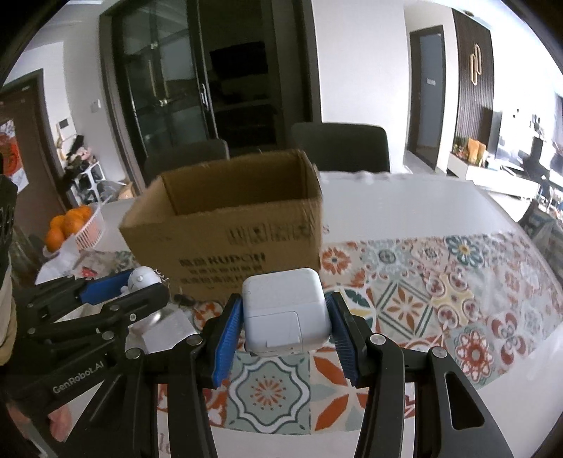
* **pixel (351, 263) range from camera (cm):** 33
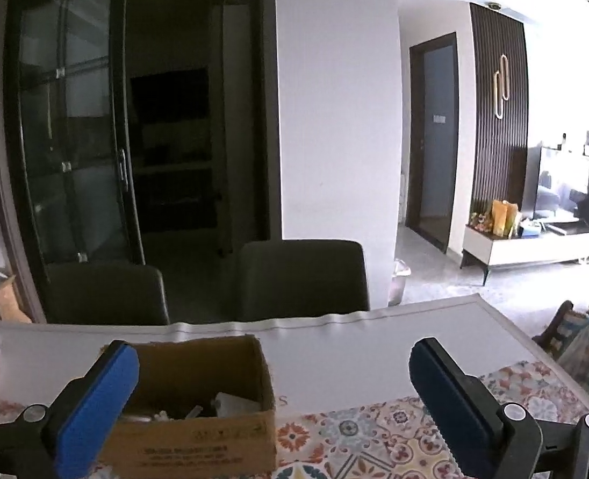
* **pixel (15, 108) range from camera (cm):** 120
